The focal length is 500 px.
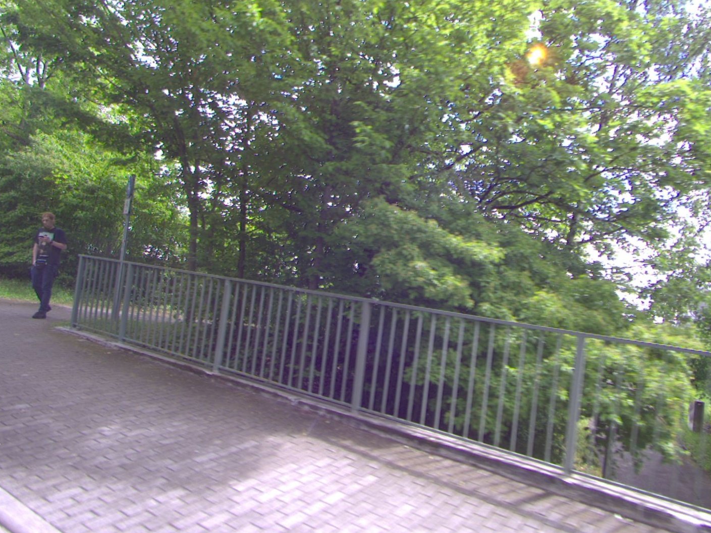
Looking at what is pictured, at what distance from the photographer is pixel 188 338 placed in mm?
7655

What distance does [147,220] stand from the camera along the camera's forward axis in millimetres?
14281

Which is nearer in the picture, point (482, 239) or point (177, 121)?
point (482, 239)

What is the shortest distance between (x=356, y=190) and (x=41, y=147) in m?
10.7

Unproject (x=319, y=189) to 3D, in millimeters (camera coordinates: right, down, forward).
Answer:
(-523, -1101, 7520)

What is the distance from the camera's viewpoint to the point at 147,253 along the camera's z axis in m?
15.3

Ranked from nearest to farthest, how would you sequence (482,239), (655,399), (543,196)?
1. (655,399)
2. (482,239)
3. (543,196)

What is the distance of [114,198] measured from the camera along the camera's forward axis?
44.4ft

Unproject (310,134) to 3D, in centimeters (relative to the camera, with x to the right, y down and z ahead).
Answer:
(-47, -136, 541)

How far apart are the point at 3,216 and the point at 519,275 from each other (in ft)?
45.9

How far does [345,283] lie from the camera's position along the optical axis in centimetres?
753

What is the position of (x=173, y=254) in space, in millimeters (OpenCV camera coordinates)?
(-5375, -330, 15373)

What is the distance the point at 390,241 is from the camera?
16.8ft

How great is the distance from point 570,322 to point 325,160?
11.6 ft

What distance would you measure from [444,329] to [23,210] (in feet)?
41.9

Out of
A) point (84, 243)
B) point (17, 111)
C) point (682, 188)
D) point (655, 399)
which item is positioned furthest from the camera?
point (17, 111)

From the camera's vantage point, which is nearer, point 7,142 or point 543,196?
point 543,196

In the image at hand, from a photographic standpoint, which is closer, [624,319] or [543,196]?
[624,319]

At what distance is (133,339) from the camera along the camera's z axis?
28.4 ft

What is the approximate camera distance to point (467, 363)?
5.78 meters

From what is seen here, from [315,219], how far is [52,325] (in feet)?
15.9

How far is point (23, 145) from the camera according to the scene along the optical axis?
16.0 m

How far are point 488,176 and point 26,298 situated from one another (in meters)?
10.7
